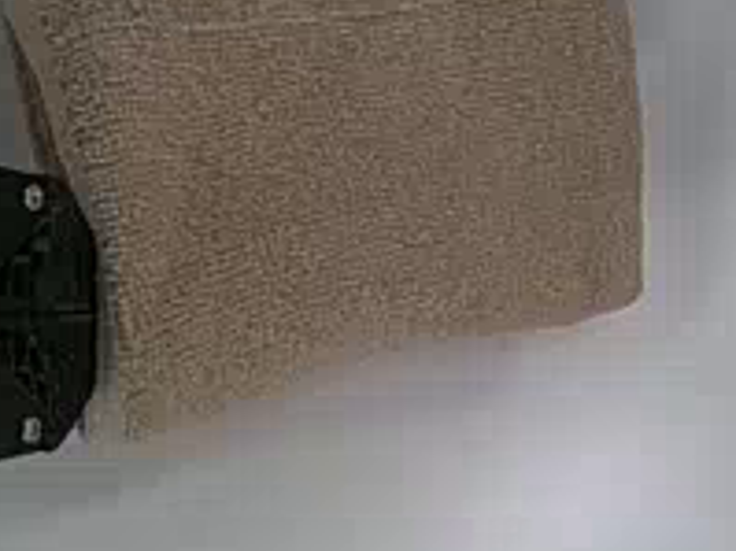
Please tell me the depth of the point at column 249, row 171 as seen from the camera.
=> 0.214 metres
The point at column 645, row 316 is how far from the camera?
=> 0.328 metres
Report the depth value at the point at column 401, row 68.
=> 0.236 metres
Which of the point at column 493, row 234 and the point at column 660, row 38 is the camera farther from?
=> The point at column 660, row 38
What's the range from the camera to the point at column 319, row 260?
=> 0.225 metres
